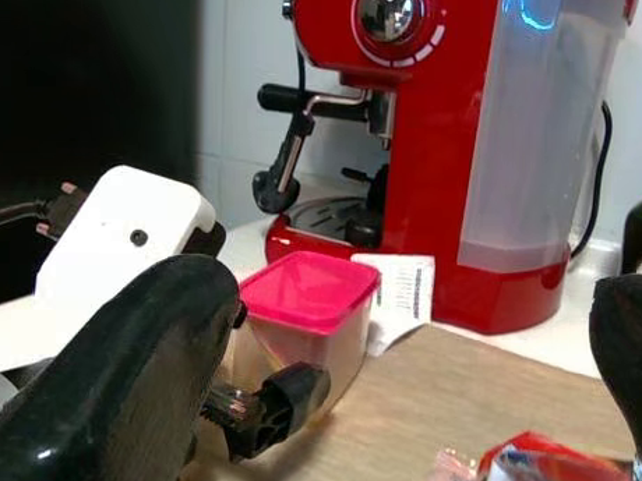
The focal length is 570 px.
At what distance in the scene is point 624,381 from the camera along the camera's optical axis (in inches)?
3.36

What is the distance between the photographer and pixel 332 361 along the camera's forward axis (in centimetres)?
30.1

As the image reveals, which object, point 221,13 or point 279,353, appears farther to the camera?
point 221,13

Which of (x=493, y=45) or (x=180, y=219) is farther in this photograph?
(x=493, y=45)

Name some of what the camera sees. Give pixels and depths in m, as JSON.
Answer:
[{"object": "container", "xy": [306, 326], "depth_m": 0.283}]

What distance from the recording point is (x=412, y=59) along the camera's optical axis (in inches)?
16.15

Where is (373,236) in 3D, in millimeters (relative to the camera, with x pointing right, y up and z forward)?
(45, 3, 475)

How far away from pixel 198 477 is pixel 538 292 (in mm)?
300

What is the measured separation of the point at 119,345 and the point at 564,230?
1.417 ft

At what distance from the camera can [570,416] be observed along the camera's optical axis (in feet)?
1.072

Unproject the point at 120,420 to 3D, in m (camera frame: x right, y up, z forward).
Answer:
(-0.021, -0.019, 0.062)

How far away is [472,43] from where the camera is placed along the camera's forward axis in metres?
0.387

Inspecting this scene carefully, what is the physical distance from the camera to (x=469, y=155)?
407mm

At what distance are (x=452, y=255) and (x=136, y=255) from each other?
0.288m

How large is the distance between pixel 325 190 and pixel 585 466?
0.585 meters

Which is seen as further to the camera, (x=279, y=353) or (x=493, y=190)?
(x=493, y=190)

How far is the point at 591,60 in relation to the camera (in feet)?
1.277

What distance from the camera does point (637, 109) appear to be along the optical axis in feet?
1.716
